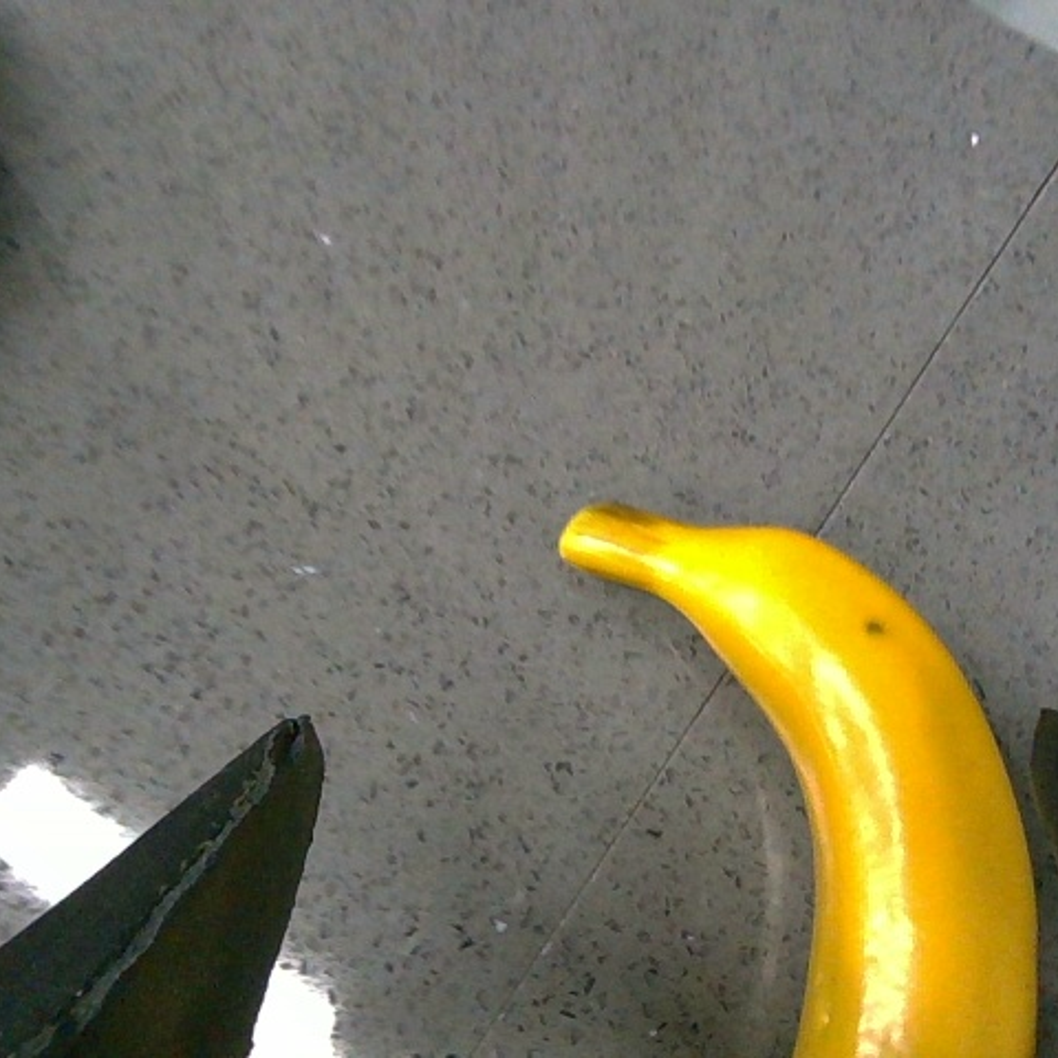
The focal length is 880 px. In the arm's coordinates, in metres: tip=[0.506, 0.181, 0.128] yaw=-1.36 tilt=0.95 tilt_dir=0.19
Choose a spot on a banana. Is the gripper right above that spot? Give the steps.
Banana: at (922, 964)
Going straight down, the gripper lands at: (597, 829)
Gap right in the image ≈ 0.054 m
Gap up in the image ≈ -0.025 m
Image right, in the arm's axes = (cos(yaw), sin(yaw)) = (cos(-1.36), sin(-1.36)) = (0.209, -0.978)
Image up, in the arm's axes = (-sin(yaw), cos(yaw)) = (0.978, 0.209)
Move = gap right * image right + gap up * image up = 0.054 * (0.209, -0.978) + (-0.025) * (0.978, 0.209) = (-0.013, -0.058) m
Target = tip + move = (0.506, 0.181) + (-0.013, -0.058) = (0.493, 0.123) m
Length of the move = sqrt((-0.013)^2 + (-0.058)^2) = 0.059 m
Lined up (within 0.02 m)? 0.059 >= 0.02, so no
